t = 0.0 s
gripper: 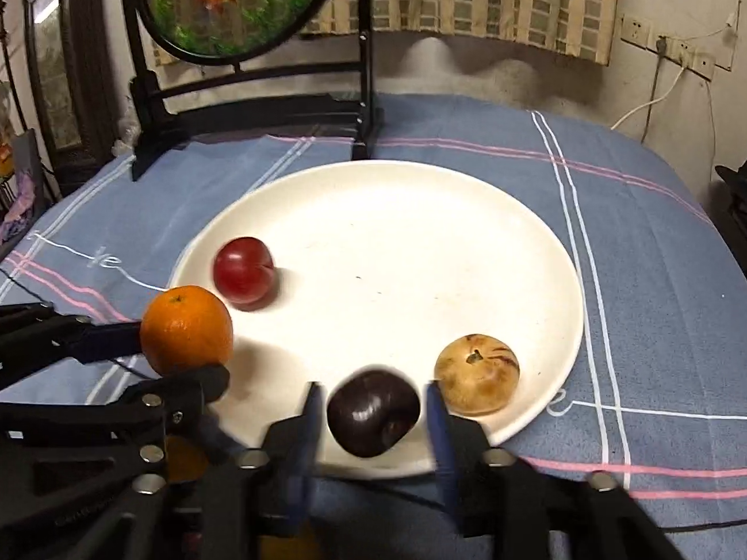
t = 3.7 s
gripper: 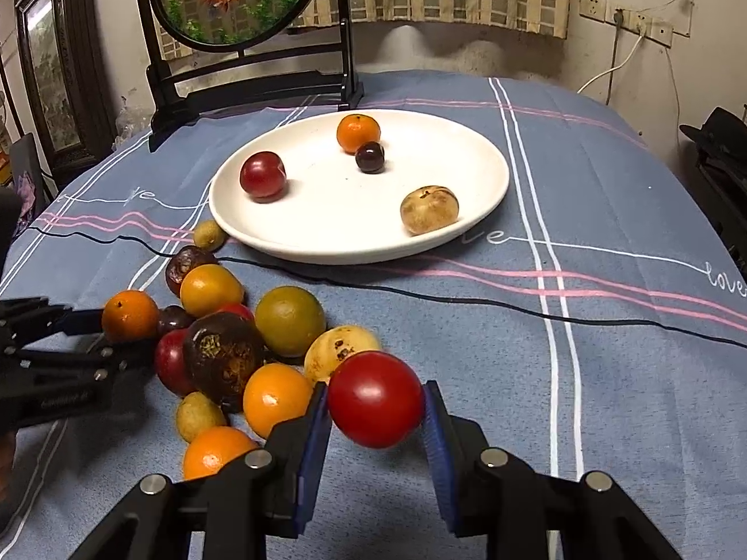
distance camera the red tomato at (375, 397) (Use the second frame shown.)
Somewhere near 4.0 inches.
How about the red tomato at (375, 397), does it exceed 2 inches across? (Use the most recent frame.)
No
